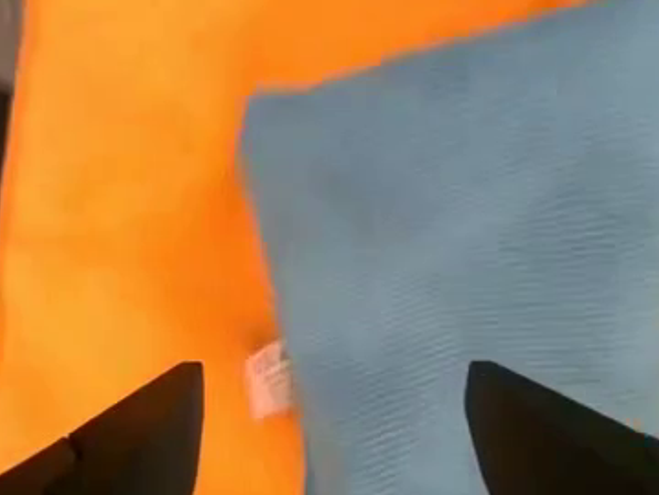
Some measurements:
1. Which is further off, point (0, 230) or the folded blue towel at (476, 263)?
point (0, 230)
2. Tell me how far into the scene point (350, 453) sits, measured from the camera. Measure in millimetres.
152 mm
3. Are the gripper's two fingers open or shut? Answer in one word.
open
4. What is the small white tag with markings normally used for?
showing product or care information
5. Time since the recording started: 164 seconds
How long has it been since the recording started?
164 seconds
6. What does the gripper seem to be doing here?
handling a cloth
